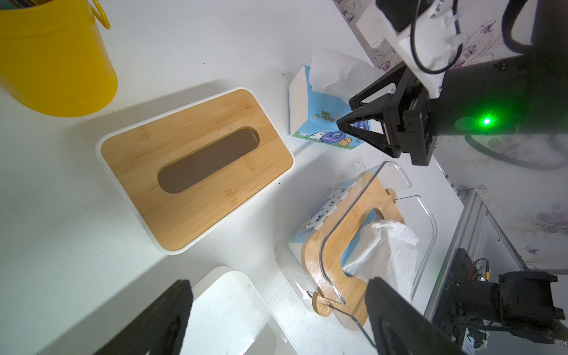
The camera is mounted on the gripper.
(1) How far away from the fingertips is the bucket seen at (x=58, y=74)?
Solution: 25 cm, roughly.
